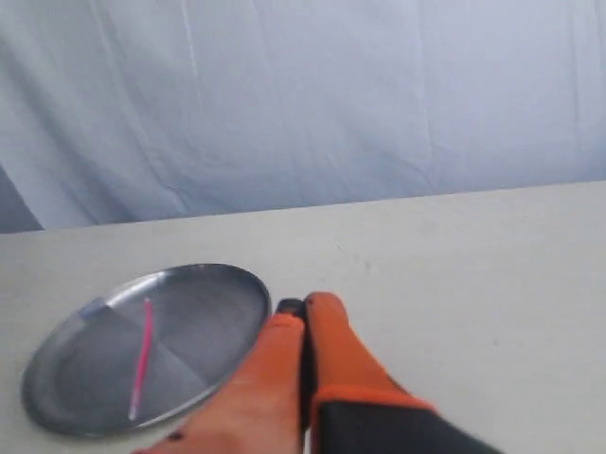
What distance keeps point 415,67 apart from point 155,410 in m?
0.537

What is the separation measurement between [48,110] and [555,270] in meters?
0.784

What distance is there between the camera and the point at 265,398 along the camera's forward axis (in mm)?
73

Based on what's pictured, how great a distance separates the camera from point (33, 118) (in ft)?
2.630

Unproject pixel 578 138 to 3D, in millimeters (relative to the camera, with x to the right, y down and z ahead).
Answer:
(395, -98, 673)

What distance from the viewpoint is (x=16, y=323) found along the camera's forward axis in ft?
2.015

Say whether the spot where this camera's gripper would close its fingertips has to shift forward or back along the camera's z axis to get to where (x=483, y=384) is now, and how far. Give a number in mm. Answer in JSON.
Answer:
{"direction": "forward", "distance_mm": 264}

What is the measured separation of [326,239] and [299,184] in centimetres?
17.6

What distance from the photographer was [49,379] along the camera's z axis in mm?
492

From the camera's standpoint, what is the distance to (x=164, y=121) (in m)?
0.776

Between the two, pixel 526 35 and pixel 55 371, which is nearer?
pixel 55 371

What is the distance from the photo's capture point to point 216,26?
0.681 meters

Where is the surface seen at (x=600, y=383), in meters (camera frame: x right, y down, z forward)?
(0.231, 0.136, 0.363)

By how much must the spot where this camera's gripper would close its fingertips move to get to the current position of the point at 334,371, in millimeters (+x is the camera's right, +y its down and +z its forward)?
(4, -5, -40)

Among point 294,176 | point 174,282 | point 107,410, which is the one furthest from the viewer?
point 294,176

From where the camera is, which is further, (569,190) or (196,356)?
(569,190)

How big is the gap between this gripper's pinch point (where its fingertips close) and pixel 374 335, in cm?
35.9

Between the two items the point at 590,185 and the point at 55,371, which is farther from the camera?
the point at 590,185

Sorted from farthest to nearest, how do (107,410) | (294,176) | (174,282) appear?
(294,176) > (174,282) > (107,410)

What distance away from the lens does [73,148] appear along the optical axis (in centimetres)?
82.7

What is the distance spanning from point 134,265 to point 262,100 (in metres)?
0.315

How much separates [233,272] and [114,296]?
0.511ft

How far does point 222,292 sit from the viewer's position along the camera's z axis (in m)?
0.571

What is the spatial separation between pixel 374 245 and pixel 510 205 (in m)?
0.189

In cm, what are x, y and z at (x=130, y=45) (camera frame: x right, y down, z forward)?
(-26.1, -24.6, 71.6)

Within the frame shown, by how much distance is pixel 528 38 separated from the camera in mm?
621

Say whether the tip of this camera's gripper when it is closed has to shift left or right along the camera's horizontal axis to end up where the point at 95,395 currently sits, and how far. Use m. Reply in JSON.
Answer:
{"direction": "left", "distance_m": 0.203}
